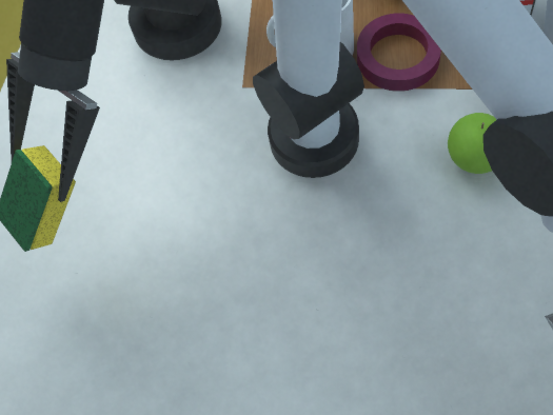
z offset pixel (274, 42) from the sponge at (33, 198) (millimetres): 229
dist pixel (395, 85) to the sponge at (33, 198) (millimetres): 473
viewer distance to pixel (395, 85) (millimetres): 1007
